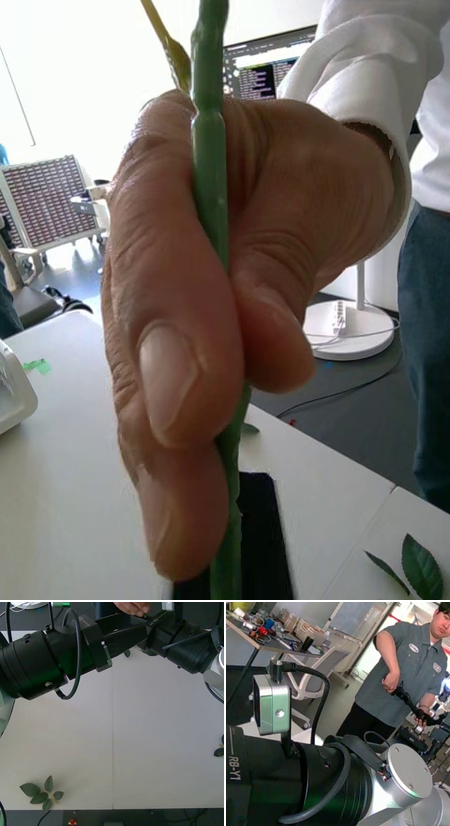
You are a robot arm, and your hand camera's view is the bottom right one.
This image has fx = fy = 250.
Query: How far away does the surface at (404, 615) sit from the point where this was shot?
Result: 5.36 m
Query: I need the actual distance from the surface at (407, 796) to the surface at (236, 701), not the on-screen one.
Result: 2.50 m
Query: Camera distance of the surface at (408, 763)?
Result: 0.29 m
Query: Report the depth value at the surface at (236, 701).
Result: 2.52 m
Query: Guess how far the surface at (407, 796) is from the lens.
Result: 0.27 m
Query: Which lies at a shorter distance from the camera: the surface at (337, 624) or the surface at (389, 613)?
Result: the surface at (337, 624)
Query: I want to know how far the surface at (432, 803) is from the camera.
Result: 0.34 m
